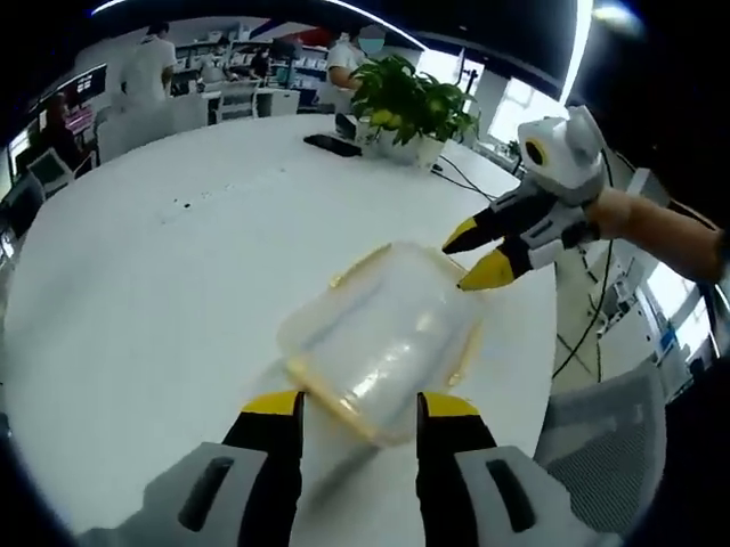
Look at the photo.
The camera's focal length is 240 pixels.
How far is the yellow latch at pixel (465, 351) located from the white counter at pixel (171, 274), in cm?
34.7 cm.

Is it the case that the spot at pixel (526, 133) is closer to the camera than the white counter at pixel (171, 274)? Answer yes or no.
Yes.

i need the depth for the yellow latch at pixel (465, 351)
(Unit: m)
0.248 m.

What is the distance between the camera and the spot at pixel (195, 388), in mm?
149 mm.

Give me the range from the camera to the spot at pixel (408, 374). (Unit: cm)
21.3 cm.

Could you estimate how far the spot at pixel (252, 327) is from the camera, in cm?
20.4 cm.

